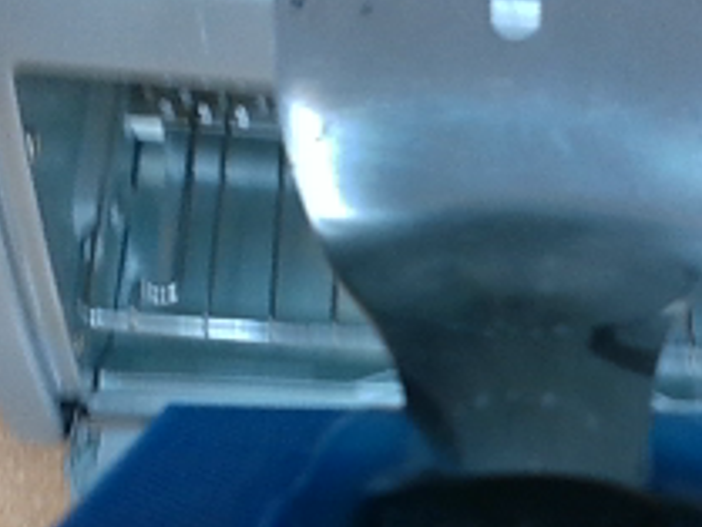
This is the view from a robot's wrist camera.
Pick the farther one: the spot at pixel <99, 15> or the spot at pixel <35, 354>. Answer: the spot at pixel <35, 354>
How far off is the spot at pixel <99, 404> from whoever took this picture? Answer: around 33.4 cm
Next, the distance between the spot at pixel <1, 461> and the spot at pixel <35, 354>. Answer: around 13.4 cm
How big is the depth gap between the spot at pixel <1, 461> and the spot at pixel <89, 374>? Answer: around 7.9 cm
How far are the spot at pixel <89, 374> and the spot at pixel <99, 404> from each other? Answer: around 1.3 cm
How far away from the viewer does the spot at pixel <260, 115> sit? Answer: around 35.6 cm
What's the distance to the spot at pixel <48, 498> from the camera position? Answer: around 39.9 cm
